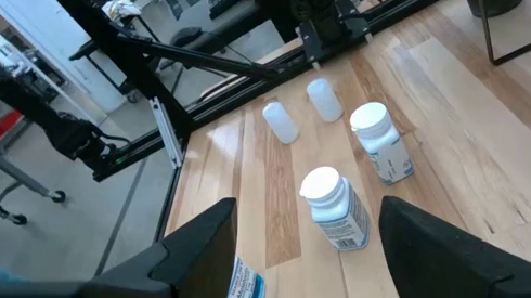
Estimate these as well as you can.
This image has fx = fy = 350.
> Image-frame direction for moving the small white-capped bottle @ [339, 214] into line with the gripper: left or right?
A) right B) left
B
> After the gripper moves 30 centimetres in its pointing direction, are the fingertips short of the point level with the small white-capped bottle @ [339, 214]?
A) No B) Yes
A
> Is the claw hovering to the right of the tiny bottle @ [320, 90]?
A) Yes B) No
B
